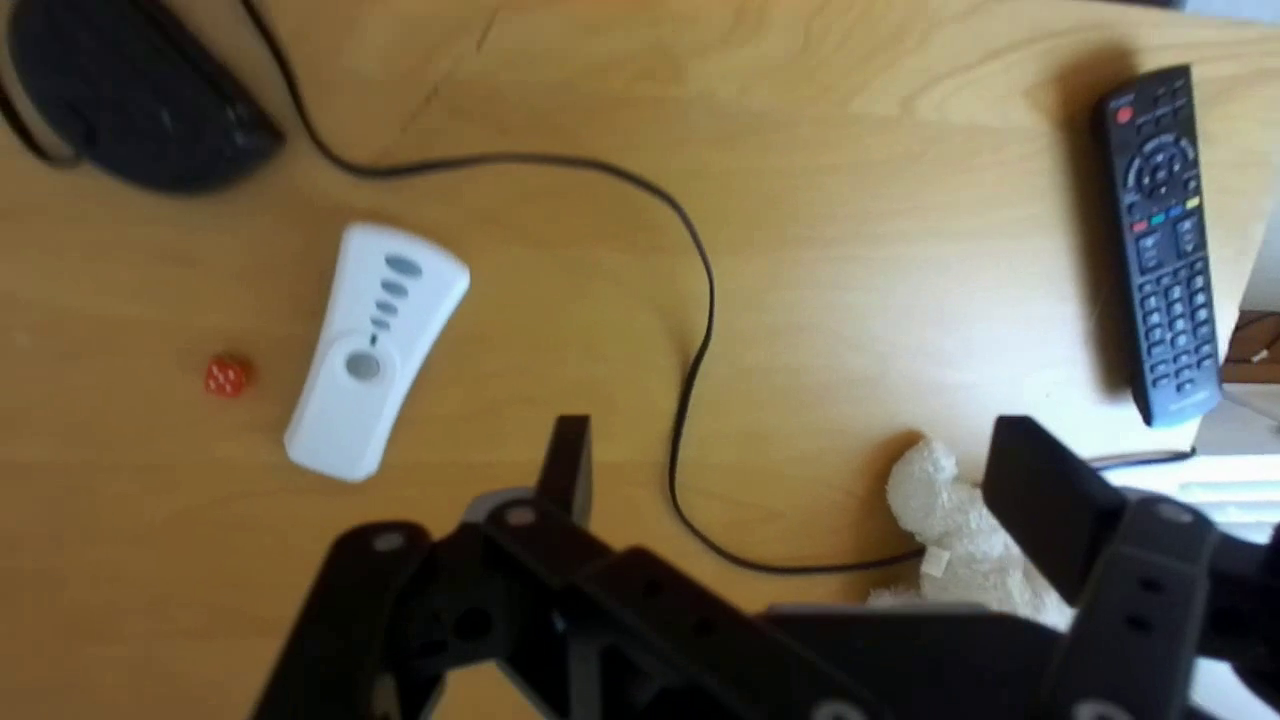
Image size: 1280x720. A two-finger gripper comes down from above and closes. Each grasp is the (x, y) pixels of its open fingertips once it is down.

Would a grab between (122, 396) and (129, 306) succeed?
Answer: No

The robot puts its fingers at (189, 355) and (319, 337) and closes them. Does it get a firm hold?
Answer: No

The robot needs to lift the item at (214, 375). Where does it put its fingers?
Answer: [[198, 344], [266, 398]]

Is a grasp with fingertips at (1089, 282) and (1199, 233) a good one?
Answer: Yes

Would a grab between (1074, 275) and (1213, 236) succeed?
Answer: Yes

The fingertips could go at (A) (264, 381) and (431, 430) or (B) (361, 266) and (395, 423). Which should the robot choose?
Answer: A

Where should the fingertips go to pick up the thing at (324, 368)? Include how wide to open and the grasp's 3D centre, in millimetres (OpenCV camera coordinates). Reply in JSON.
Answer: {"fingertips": [[304, 320], [436, 377]], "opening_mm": 70, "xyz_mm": [-140, -7, 377]}

